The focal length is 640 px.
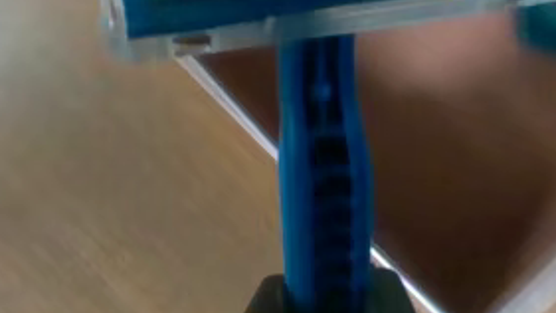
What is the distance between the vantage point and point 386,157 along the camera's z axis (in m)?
0.304

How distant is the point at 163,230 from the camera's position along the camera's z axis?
0.325m

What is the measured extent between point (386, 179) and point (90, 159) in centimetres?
14.7

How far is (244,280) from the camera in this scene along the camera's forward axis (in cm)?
32.0

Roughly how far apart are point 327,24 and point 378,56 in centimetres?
23.9

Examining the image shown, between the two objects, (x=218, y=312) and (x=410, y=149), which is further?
(x=218, y=312)

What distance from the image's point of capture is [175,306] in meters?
0.326

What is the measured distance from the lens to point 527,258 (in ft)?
0.978

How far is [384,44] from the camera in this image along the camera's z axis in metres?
0.302

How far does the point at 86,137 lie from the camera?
0.328 meters

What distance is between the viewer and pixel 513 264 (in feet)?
0.980

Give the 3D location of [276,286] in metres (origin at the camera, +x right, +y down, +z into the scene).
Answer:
(0.000, 0.017, 0.088)

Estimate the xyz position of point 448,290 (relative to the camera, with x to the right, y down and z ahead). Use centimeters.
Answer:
(7.9, 6.1, 30.3)

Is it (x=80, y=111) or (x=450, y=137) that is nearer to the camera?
(x=450, y=137)

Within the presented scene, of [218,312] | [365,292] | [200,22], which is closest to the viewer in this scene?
[200,22]

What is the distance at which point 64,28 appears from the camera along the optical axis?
0.327m

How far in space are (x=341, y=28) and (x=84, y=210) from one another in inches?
11.08

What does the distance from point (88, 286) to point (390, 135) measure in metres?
0.166

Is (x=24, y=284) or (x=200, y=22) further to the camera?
(x=24, y=284)

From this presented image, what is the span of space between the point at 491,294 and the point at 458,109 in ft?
0.281

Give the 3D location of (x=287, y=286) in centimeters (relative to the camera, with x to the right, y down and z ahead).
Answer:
(0.1, 1.7, 8.7)

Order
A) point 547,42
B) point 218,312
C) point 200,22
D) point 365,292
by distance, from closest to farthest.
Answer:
point 200,22 < point 365,292 < point 547,42 < point 218,312

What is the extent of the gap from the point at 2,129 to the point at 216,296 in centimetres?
13.7
